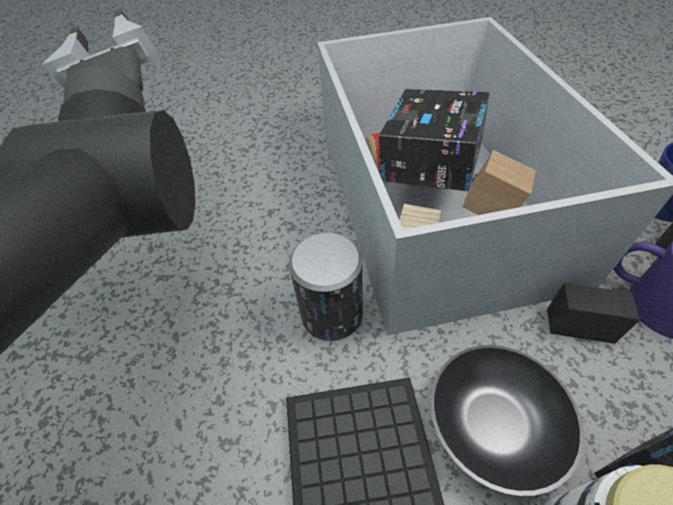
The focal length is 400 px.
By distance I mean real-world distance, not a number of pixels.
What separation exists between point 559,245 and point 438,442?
22.4 cm

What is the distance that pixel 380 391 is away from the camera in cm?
40.7

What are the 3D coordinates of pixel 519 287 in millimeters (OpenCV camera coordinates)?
(200, 38, 441)

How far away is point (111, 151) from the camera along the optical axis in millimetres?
295

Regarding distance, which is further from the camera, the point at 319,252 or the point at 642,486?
the point at 319,252

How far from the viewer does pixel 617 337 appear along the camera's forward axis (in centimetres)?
43.2

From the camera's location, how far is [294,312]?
491 millimetres

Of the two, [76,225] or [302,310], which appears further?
[302,310]

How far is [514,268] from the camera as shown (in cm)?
40.8

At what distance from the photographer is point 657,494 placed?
0.236m

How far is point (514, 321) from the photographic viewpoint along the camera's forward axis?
0.468m

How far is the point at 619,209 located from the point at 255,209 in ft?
1.479

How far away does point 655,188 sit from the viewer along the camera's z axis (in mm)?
355

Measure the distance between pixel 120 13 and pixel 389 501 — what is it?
57.4 centimetres

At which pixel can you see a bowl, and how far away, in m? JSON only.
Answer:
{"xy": [507, 420], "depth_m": 0.396}

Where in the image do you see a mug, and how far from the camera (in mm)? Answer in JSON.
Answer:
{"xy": [653, 288], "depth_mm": 434}

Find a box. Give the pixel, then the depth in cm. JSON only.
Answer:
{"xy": [433, 138], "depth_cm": 45.1}

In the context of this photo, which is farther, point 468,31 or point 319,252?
point 468,31

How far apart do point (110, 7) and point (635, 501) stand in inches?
59.82

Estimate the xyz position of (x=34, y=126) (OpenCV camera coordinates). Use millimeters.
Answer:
(-232, -96, 310)
